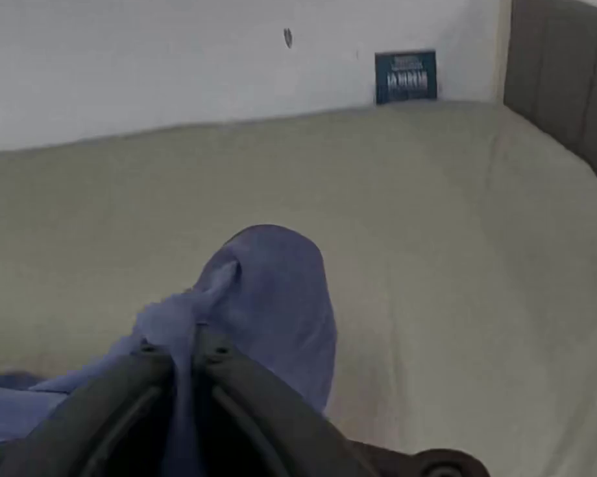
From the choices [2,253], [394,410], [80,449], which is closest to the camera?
[80,449]

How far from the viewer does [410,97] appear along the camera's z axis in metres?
0.938

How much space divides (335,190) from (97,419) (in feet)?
1.960

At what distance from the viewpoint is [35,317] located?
425 mm

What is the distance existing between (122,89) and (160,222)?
48.6 cm

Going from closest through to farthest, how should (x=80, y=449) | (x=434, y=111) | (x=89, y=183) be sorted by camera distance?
(x=80, y=449), (x=89, y=183), (x=434, y=111)

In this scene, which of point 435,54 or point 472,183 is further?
point 435,54

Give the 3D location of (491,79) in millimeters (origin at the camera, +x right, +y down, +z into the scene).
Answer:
(591, -417, 940)

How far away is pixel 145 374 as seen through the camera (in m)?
0.084

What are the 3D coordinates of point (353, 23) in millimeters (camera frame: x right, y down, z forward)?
(162, -510, 801)

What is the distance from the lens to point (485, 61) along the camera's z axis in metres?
0.902

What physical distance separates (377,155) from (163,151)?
46.7cm

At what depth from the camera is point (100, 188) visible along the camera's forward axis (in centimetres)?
67.0

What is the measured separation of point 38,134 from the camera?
869 mm

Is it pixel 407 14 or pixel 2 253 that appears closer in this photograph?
pixel 2 253

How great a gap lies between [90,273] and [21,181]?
1.458 ft

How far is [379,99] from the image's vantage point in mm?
937

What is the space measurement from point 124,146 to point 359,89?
62.9 cm

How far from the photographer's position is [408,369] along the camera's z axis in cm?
39.7

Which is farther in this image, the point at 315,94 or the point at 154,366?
the point at 315,94

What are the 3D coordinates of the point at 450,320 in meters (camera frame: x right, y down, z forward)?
(0.190, 0.104, 0.437)

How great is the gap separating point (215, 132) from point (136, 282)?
0.472 m

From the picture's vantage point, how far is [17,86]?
75.9 centimetres
